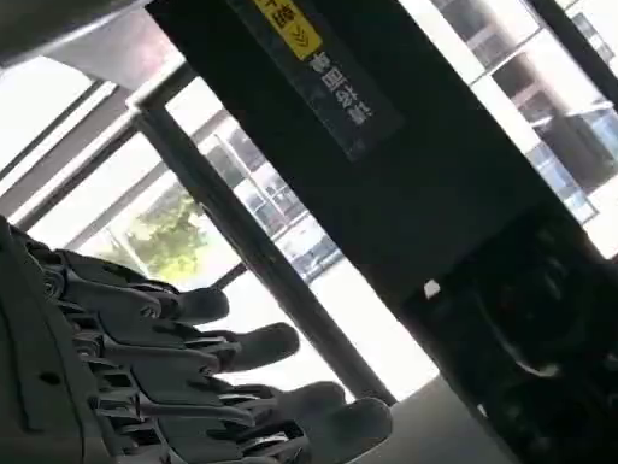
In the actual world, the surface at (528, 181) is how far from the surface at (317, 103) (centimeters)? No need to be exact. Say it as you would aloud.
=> Sixteen centimetres.
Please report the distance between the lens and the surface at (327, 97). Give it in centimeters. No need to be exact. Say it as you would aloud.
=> Thirty-nine centimetres.
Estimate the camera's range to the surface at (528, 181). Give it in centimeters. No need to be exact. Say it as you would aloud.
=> Thirty-eight centimetres.
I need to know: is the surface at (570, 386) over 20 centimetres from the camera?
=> Yes.
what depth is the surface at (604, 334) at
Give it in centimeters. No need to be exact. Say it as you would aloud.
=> Thirty-nine centimetres.
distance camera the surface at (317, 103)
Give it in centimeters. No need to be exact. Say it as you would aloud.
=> Thirty-nine centimetres.
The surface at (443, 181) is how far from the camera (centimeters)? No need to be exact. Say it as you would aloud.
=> Thirty-nine centimetres.
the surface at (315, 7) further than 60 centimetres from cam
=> No.
